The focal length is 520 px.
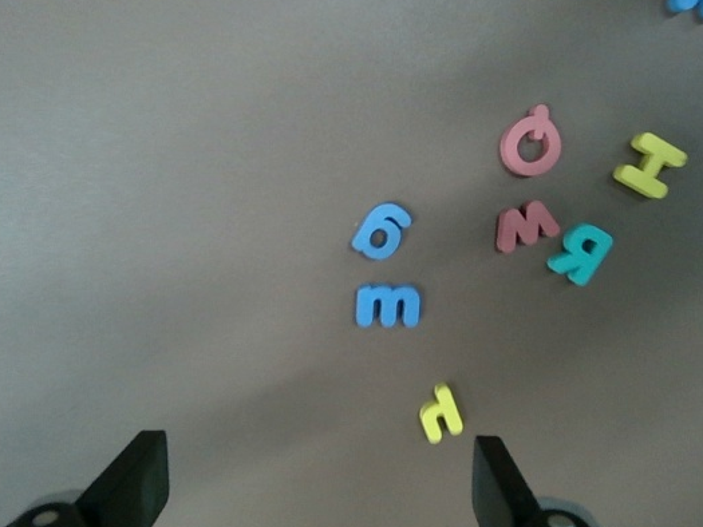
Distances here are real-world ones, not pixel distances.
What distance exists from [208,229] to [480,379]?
0.628 ft

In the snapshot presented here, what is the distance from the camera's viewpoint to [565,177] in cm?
30.5

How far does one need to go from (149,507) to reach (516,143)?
0.815 ft

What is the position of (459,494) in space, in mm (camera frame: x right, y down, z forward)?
(74, 157, 350)

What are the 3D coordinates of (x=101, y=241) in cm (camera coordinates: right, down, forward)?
(-13.9, -1.2, 28.8)

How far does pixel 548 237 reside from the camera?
312 mm

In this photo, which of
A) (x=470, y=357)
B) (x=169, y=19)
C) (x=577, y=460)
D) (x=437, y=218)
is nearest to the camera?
(x=169, y=19)

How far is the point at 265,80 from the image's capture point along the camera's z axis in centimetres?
27.6

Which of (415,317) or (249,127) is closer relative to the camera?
(249,127)

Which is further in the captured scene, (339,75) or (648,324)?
(648,324)

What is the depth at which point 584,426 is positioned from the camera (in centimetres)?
34.6

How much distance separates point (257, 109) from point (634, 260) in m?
0.244

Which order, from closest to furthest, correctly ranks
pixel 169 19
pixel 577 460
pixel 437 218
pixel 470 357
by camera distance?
pixel 169 19
pixel 437 218
pixel 470 357
pixel 577 460

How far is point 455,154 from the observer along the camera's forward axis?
295 millimetres

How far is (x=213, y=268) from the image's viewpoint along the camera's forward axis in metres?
0.298

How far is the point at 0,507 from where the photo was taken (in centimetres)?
32.1

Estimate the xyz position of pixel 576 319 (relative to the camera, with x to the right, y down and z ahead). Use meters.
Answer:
(0.142, 0.035, 0.327)

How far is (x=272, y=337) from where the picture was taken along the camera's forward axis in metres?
0.311

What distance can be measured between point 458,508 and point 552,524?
0.277m

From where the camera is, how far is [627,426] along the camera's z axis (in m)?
0.350

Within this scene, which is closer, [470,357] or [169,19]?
[169,19]

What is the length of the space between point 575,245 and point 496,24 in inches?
5.28

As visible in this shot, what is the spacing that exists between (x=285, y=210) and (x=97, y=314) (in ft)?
0.409
